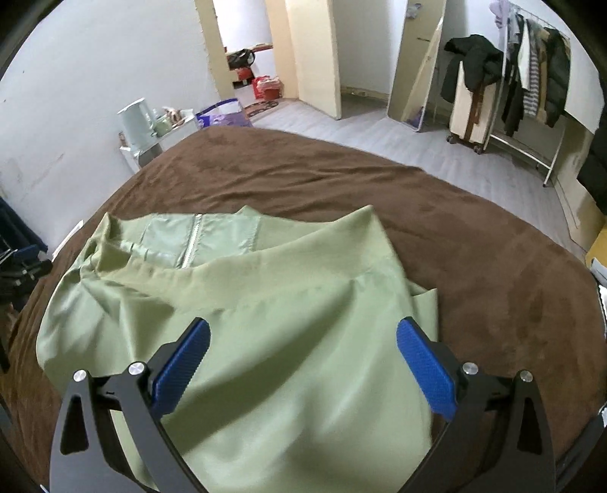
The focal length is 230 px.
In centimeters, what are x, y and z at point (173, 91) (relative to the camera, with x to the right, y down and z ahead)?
(-80.8, -101.0, 104.8)

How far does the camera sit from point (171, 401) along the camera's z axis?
64mm

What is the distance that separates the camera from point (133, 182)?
0.44m

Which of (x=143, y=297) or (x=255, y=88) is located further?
(x=255, y=88)

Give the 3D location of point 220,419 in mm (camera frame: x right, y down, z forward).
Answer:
(-76, 153, 167)

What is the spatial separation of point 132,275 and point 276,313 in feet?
0.73

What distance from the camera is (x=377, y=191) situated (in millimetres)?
321

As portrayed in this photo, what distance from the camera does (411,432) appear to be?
0.14 meters

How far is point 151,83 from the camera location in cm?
89.8

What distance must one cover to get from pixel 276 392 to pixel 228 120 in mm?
1436

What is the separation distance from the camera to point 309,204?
318 mm

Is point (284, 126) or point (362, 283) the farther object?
point (284, 126)

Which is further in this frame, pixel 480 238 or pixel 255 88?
pixel 255 88

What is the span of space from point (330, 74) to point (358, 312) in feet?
5.56

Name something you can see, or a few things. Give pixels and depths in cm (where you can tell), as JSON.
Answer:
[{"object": "brown bed cover", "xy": [455, 227], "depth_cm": 26.8}, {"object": "leaning mirror", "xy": [417, 64]}, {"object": "pale kettle", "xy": [137, 117], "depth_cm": 78.4}, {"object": "clothes rack", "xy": [531, 76]}, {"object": "suitcase", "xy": [468, 110], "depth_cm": 100.2}, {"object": "light green jacket", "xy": [265, 303], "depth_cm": 23.5}]

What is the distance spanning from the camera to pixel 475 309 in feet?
0.69

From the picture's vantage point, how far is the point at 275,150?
0.42 metres

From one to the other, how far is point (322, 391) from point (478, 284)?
0.21 metres
